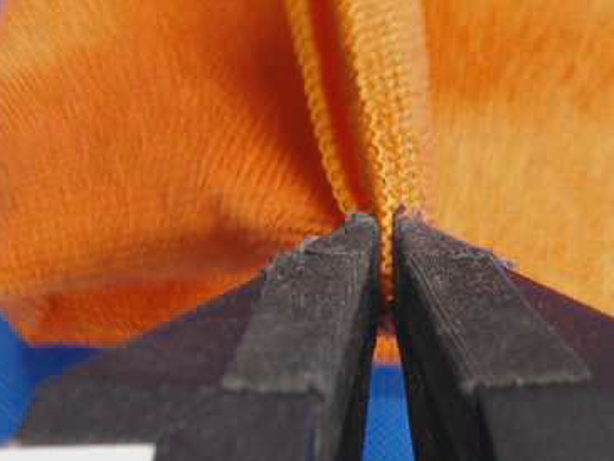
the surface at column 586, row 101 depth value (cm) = 23.9
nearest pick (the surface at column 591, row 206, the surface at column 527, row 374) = surface at column 527, row 374
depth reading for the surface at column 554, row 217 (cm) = 23.2
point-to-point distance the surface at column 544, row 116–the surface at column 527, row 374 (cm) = 17.5
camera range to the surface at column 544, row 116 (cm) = 23.9
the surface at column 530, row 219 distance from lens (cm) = 23.2
